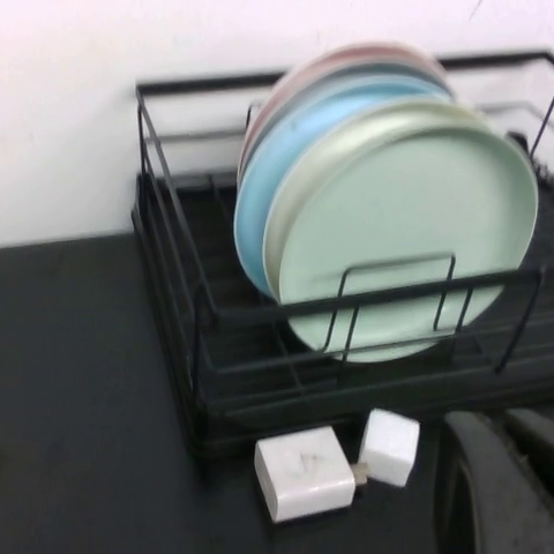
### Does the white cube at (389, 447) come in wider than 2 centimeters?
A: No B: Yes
B

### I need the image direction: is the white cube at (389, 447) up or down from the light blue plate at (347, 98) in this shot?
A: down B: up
A

